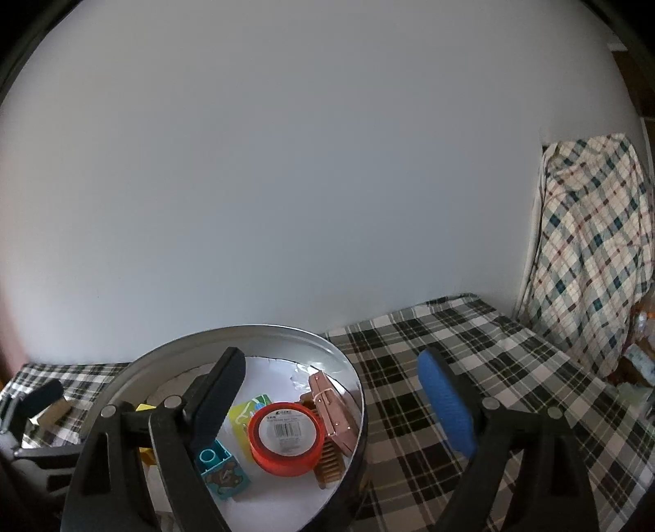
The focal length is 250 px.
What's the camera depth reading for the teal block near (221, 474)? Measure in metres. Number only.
0.123

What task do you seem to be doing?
Picking items from a round dish

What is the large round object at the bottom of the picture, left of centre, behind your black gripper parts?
It is a round metal dish with several small items in it.

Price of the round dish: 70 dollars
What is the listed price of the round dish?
The round dish is listed at 70 dollars.

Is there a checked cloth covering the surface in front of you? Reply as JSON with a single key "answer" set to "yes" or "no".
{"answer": "yes"}

